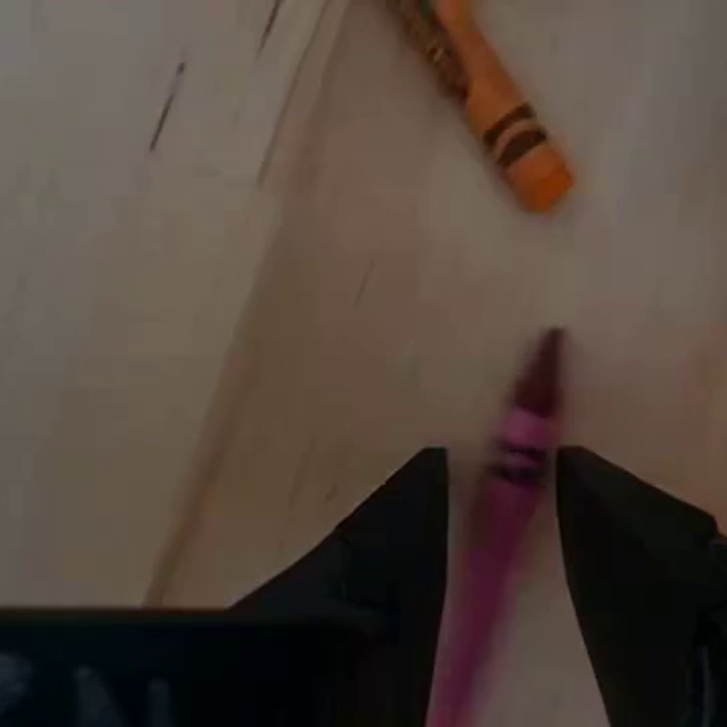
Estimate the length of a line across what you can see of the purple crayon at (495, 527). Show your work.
Actual span: about 1.1 cm
Edge pixels: (468, 519), (525, 537)
Span in the image = sqrt((525 - 468)^2 + (537 - 519)^2) = 60 px
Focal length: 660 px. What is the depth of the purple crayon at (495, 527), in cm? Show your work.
Depth = focal length * actual span / span in the image = 660 * 1.1 / 60 = 12.1 cm
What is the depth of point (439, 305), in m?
0.108
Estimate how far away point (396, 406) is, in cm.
10.8
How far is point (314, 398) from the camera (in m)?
0.106
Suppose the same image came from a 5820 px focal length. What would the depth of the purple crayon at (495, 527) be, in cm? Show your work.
Depth = focal length * actual span / span in the image = 5820 * 1.1 / 60 = 106.7 cm
